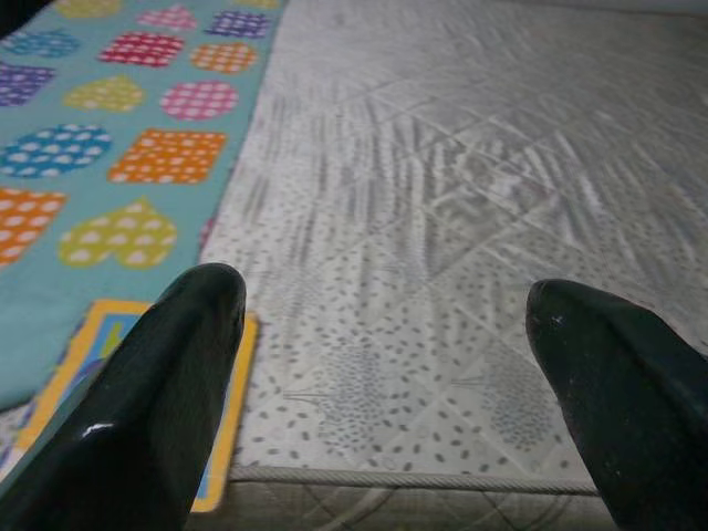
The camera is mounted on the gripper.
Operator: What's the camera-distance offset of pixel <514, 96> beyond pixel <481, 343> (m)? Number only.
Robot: 0.405
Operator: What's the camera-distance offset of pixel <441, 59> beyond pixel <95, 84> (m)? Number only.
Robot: 0.191
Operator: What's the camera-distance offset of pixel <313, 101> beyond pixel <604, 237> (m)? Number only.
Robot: 0.191
